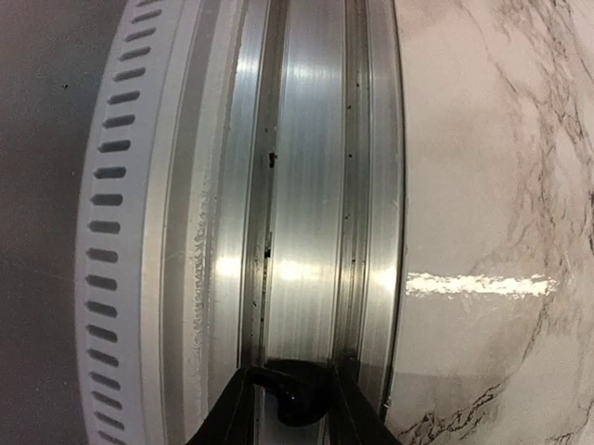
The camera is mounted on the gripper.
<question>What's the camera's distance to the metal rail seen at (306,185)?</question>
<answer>9.7 centimetres</answer>
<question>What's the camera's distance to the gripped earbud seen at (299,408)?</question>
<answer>8.2 centimetres</answer>
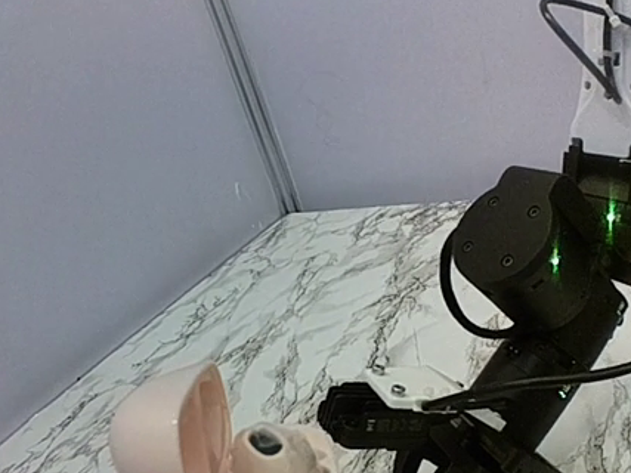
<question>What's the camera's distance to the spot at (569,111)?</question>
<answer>65.8 centimetres</answer>
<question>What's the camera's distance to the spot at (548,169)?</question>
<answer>71.7 centimetres</answer>
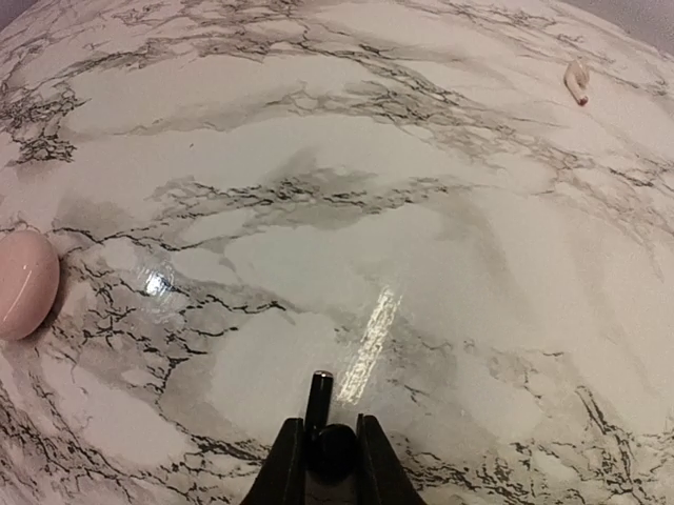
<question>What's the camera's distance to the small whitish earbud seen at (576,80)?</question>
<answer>16.4 centimetres</answer>
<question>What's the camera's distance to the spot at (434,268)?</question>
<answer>12.0 centimetres</answer>
